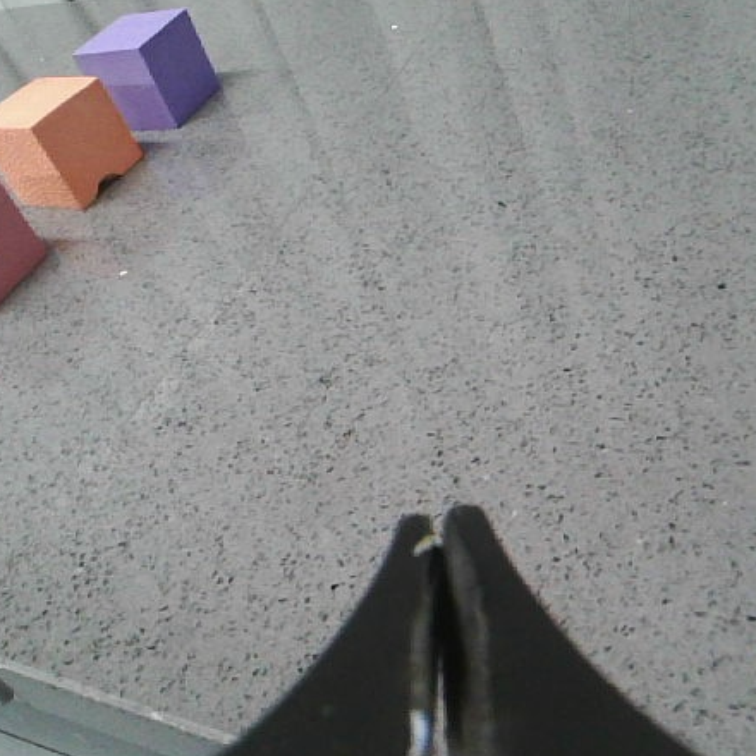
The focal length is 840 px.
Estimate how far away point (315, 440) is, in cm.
33.8
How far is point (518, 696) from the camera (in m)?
0.071
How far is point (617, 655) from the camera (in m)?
0.246
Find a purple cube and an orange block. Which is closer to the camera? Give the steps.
Purple cube: pixel (152, 62), depth ≈ 56.7 cm
Orange block: pixel (55, 136), depth ≈ 51.1 cm
Comparison: 51.1 < 56.7
Answer: orange block
